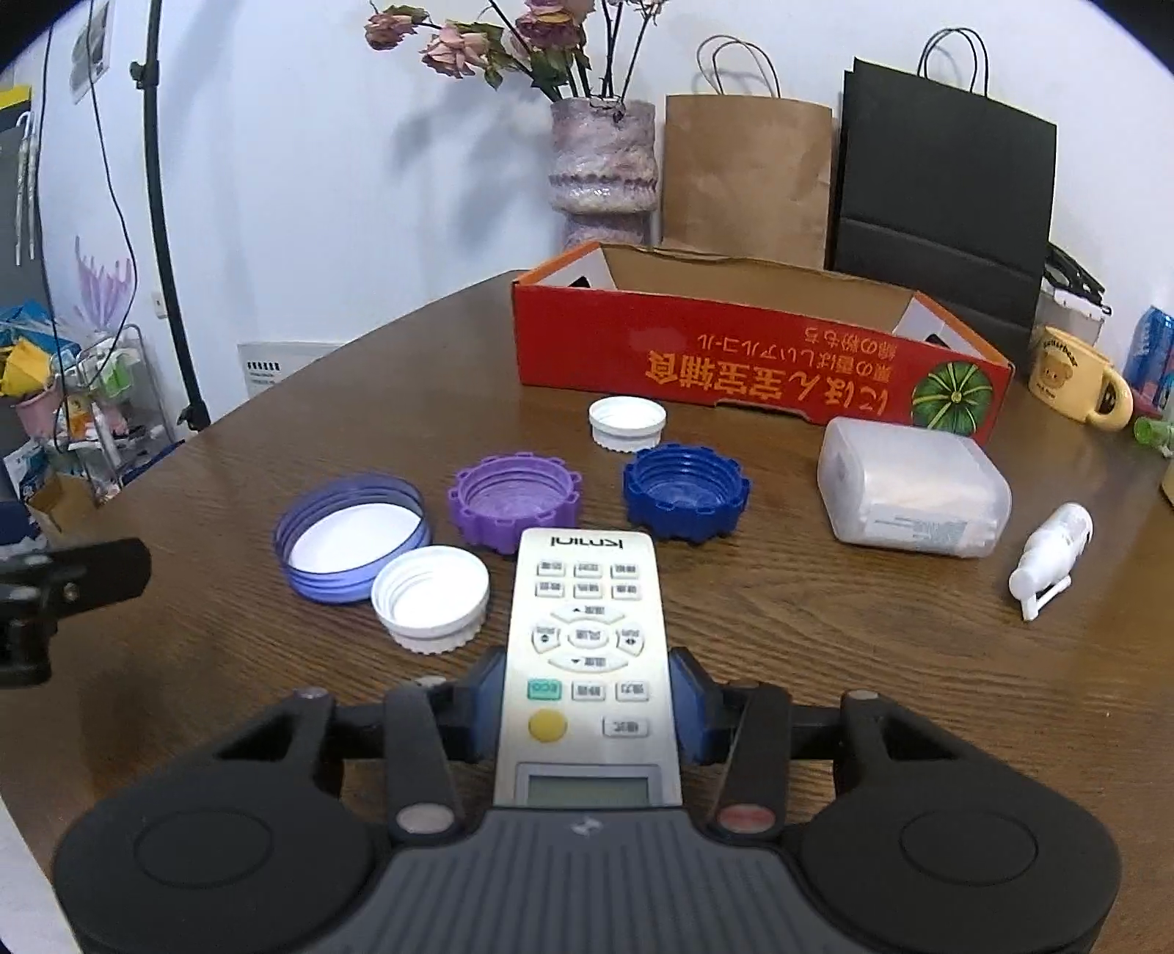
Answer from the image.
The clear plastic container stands 4.2 cm high.
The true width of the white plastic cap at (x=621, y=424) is 3.8 cm.
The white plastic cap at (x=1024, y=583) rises 2.0 cm from the tabletop.
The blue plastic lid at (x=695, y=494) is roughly 5.1 cm across.
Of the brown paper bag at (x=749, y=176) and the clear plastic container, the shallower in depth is the clear plastic container.
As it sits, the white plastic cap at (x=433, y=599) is 1.6 cm tall.
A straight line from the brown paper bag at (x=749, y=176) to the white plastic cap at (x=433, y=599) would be 58.8 cm long.
